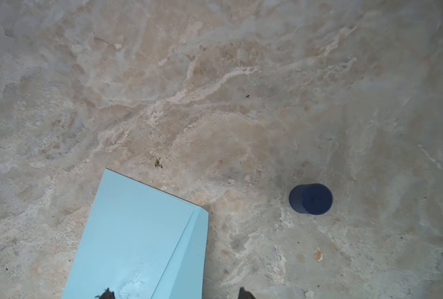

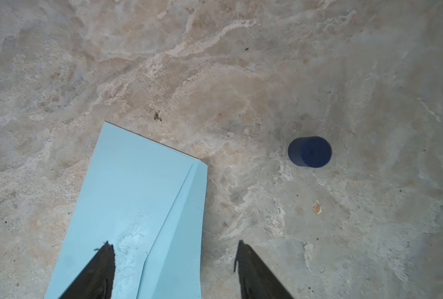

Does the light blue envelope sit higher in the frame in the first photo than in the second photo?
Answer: No
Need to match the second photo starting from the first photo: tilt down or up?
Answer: Down
